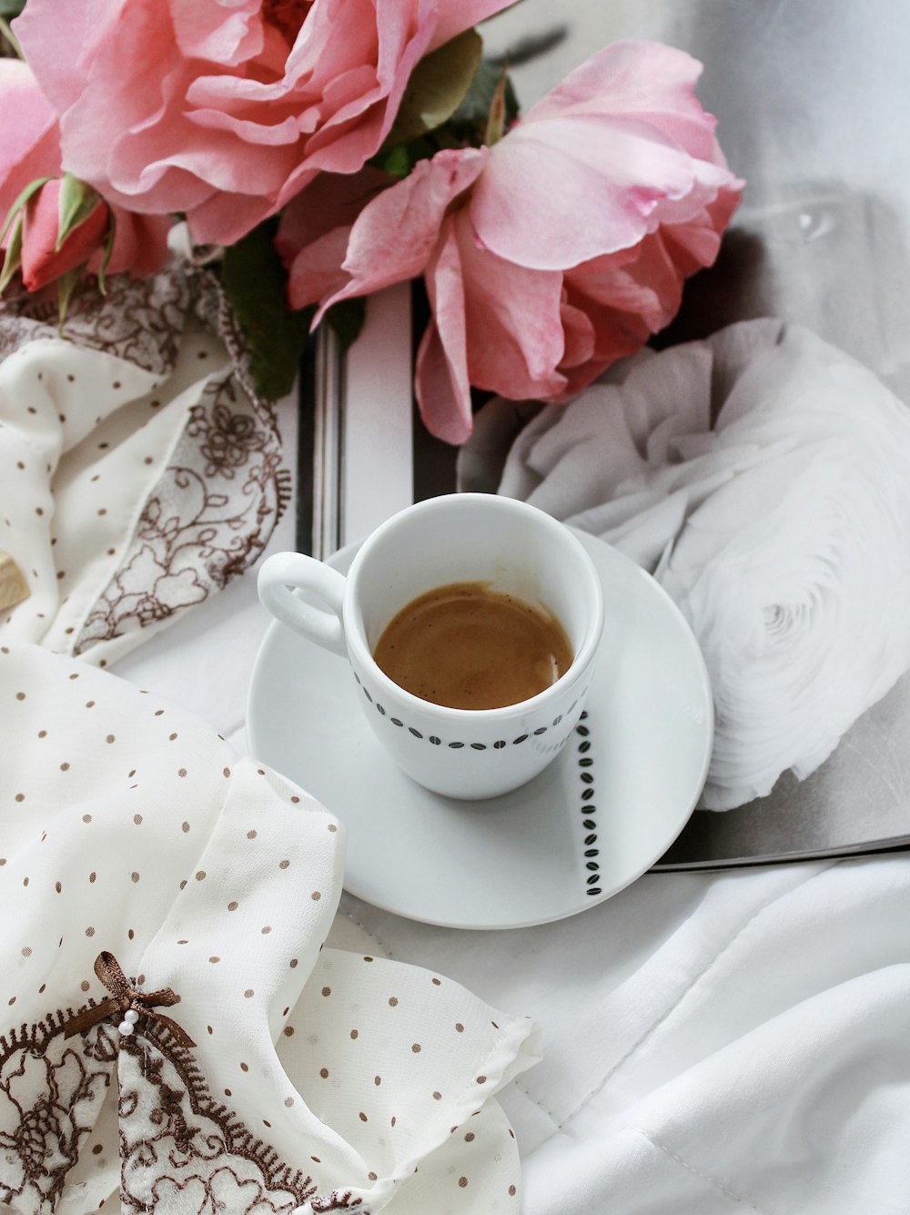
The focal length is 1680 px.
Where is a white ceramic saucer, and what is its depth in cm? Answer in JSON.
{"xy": [525, 824], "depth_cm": 42.6}
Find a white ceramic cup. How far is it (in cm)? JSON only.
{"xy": [429, 566], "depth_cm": 43.4}
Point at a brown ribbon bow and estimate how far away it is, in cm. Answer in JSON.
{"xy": [126, 1001], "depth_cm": 39.2}
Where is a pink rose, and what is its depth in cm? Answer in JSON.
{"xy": [543, 236], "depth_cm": 43.4}
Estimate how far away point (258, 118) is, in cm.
43.8
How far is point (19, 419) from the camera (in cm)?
47.2
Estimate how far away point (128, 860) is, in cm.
40.4
